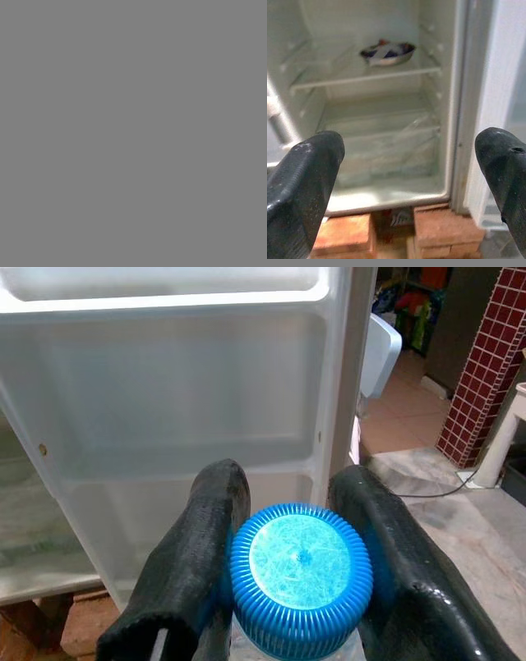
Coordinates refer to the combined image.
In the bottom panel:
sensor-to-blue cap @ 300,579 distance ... 7 centimetres.
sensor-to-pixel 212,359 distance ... 39 centimetres.
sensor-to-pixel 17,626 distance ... 78 centimetres.
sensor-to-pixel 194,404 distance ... 43 centimetres.
